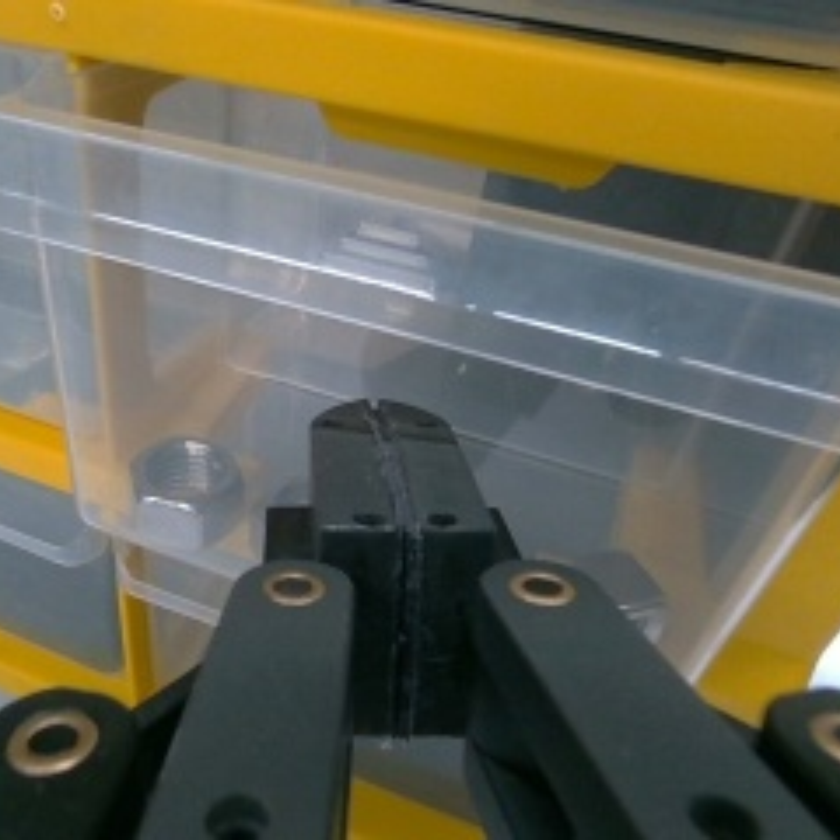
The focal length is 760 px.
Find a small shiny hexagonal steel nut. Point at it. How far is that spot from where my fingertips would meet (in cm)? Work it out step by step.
Where the fingertips would meet: at (370, 464), depth ≈ 11.2 cm
Small shiny hexagonal steel nut: at (183, 470), depth ≈ 14.7 cm
Forward = object depth − fingertip depth = 14.7 − 11.2 = 3.5 cm
Right of the fingertips ≈ -3.3 cm
Down from the fingertips ≈ 0.3 cm
Total distance = √(forward² + right² + down²) = √(3.5² + (-3.3)² + 0.3²) = 4.8 cm
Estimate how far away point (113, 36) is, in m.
0.110
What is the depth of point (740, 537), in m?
0.094
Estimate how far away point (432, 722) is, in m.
0.083
